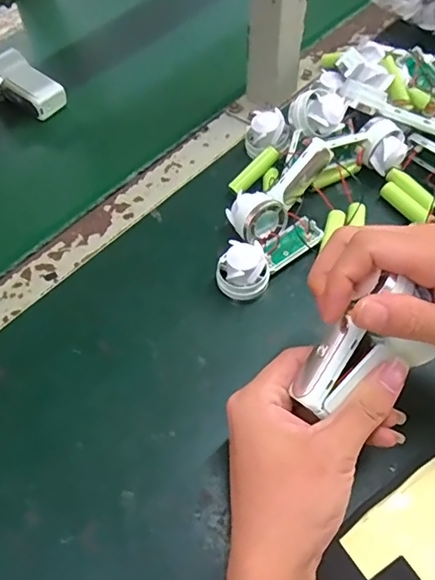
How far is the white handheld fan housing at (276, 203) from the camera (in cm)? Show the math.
Edge pixels: (231, 225), (332, 152)
Real span ≈ 10.0 cm
Span in the image = √((332 − 231)² + (225 − 152)²) = 125 px
Focal length ≈ 500 px
Distance = focal length × real span / span in the image = 500 × 10.0 / 125 = 40.0 cm
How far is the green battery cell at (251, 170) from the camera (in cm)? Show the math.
Edge pixels: (232, 193), (276, 149)
Real span ≈ 5.4 cm
Span in the image = √((276 − 232)² + (193 − 149)²) = 62 px
Distance = focal length × real span / span in the image = 500 × 5.4 / 62 = 43.5 cm
